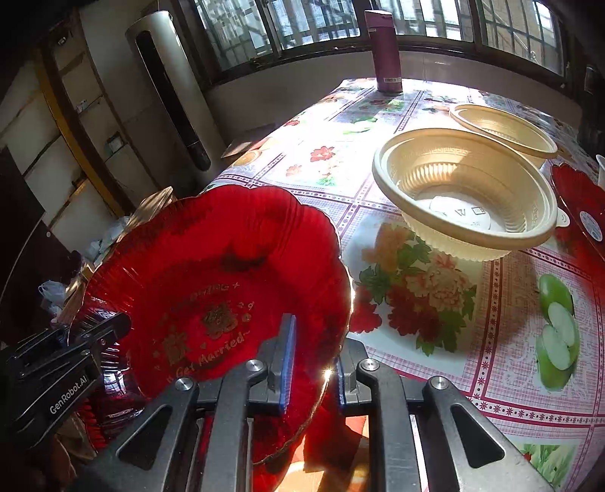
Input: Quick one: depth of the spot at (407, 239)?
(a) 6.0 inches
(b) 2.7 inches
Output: (a)
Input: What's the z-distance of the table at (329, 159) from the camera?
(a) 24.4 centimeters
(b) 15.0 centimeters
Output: (a)
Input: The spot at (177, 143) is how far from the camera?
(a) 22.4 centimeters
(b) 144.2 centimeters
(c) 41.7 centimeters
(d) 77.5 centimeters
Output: (b)
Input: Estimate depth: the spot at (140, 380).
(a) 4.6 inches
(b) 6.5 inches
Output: (a)
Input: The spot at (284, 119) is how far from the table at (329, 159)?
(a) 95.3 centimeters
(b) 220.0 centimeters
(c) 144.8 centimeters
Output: (c)
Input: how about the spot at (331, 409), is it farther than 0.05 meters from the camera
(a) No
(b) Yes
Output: (b)
